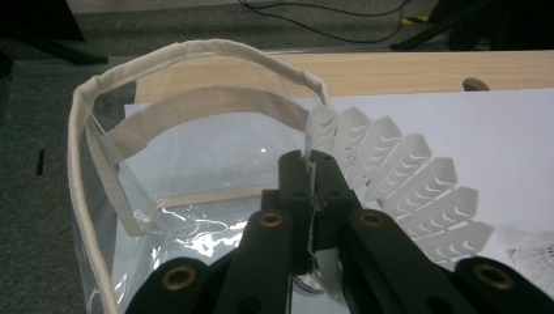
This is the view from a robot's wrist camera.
Point <374, 295> is at a depth of 2.4 inches.
The vector from point <102, 63> to point <374, 295> has a length of 55.4 inches.
The distance between the lens and point <58, 141> is 41.1 inches.
The 3D distance between point <337, 43> and point <58, 141> comes to 50.9 inches.
From the viewpoint of this photo, point <454, 149> is 15.7 inches away.
When point <439, 242> and point <34, 110> are compared by distance to the camera, the closer is point <439, 242>.
In the depth comparison of point <337, 43> and point <102, 63>, the closer one is point <102, 63>.
